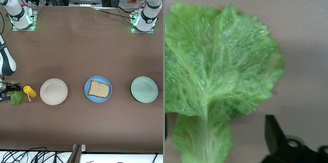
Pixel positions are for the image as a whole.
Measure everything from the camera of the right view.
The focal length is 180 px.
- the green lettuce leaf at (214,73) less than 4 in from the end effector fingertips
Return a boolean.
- true
